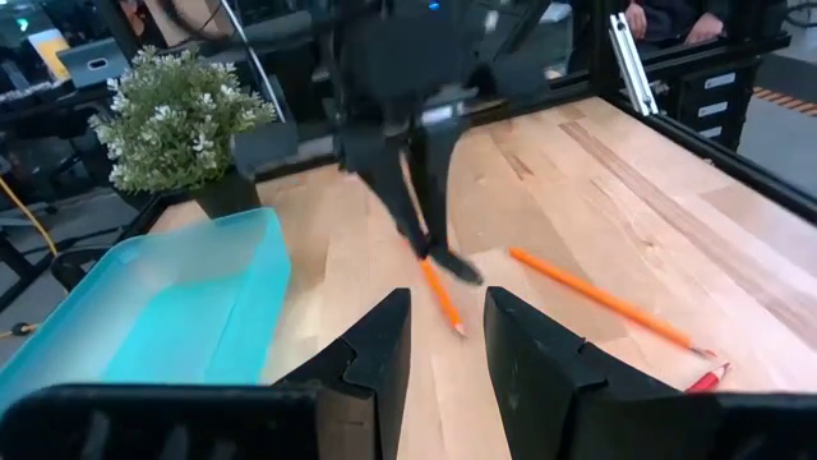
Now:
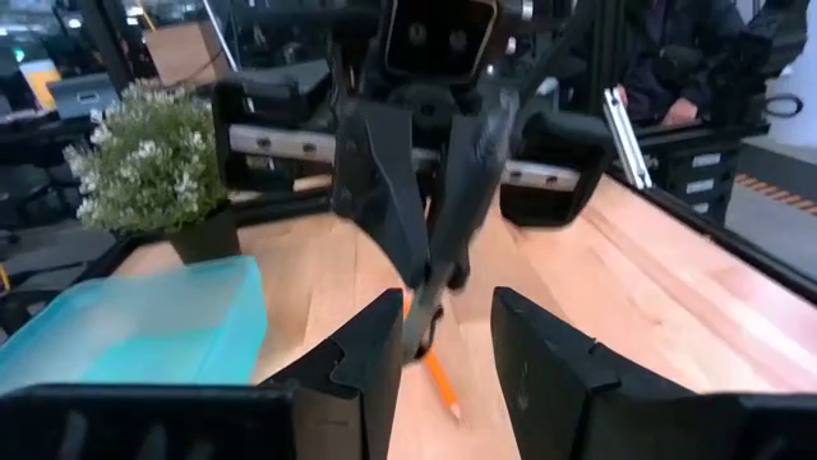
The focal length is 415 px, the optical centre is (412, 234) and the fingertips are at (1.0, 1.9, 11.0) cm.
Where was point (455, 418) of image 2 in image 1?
[459, 334]
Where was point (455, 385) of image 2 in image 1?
[457, 306]
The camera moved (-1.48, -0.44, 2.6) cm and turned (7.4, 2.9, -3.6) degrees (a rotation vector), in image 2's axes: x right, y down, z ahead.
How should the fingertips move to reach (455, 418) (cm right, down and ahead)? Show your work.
Match in image 1: (459, 334)
Lens distortion: small
With the camera's turn undone = (459, 334) rotated by (-7.4, -2.9, 3.6) degrees = (431, 395)
Parallax in x = 431 − 455 = -24 px
Pixels from centre = 431 − 412 = 19 px
Depth = (focal length × move right − pixels from centre × move ahead) ÷ parallax = (415 × (-1.48) − 19 × 2.6) ÷ (-24) = (-614.2 − 49.4) ÷ (-24) = -663.6 ÷ (-24) = 27.7 cm
Right of the camera = (x − centre x) × depth ÷ focal length = (455 − 412) × 27.7 ÷ 415 = 2.9 cm
Down from the camera = (y − centre y) × depth ÷ focal length = (418 − 234) × 27.7 ÷ 415 = 12.3 cm
From the fingertips = (right, down, depth) − fingertips = (2.9, 12.3, 27.7) − (1.0, 1.9, 11.0) = (1.9, 10.4, 16.7) cm
Between the fingers? no
